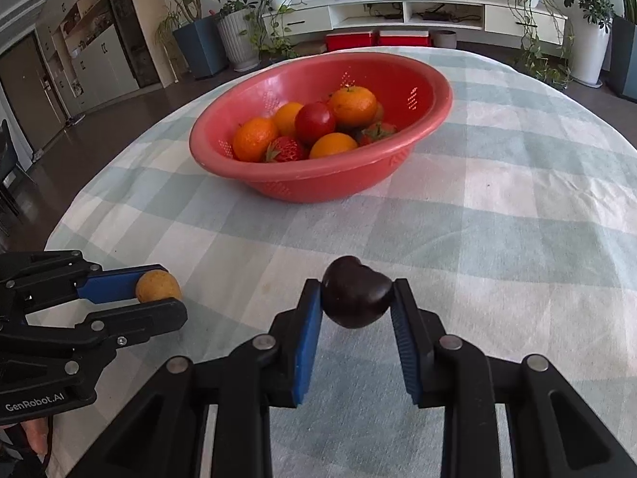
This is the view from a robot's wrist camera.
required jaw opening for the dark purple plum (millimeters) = 29
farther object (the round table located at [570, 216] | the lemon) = round table
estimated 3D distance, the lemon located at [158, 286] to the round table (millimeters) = 255
